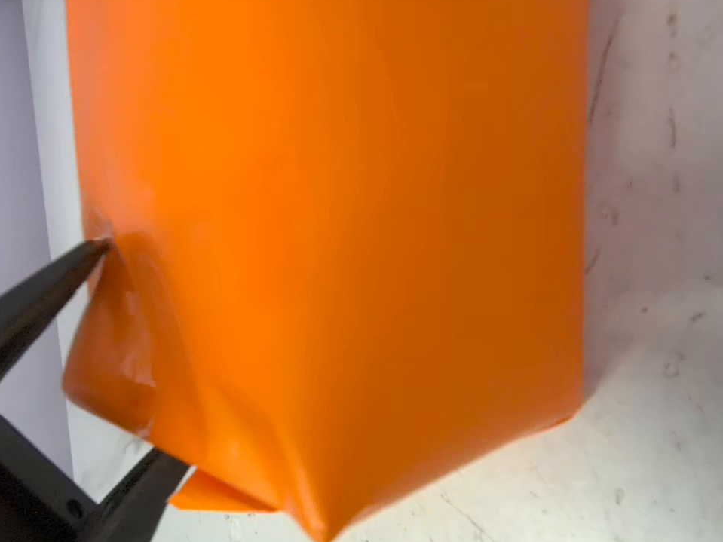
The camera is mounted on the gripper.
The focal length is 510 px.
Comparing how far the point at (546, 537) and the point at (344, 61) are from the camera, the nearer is the point at (344, 61).
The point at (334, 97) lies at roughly 0.08 m from the camera.
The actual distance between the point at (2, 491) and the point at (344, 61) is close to 0.17 m.
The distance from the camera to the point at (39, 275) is 0.13 m.
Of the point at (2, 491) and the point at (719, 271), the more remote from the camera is the point at (2, 491).
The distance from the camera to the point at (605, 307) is 0.12 m.
